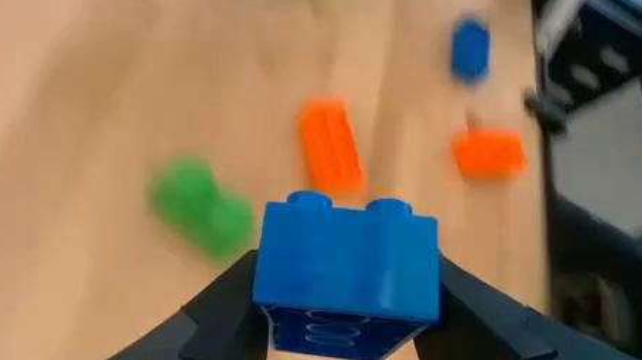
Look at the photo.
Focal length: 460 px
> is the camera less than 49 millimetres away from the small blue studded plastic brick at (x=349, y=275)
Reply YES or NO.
NO
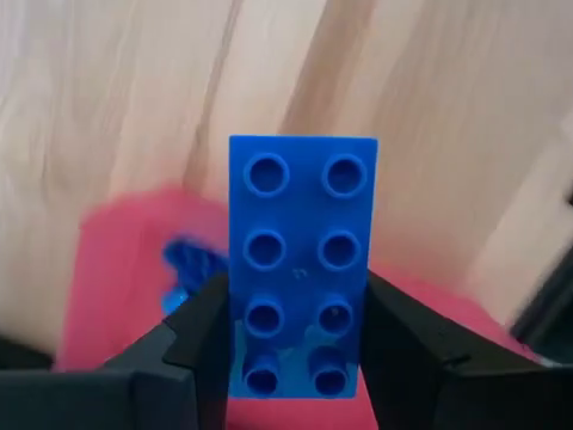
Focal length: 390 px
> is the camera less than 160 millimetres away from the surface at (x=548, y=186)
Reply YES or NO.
NO
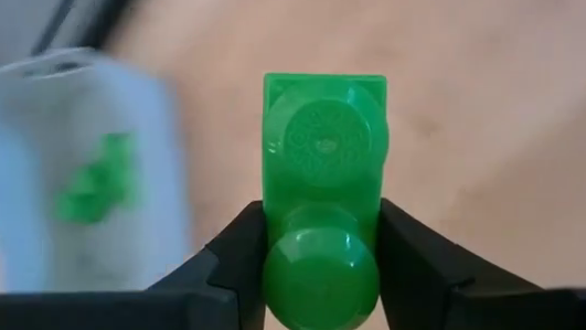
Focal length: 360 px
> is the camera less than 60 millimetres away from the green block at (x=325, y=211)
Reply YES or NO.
NO
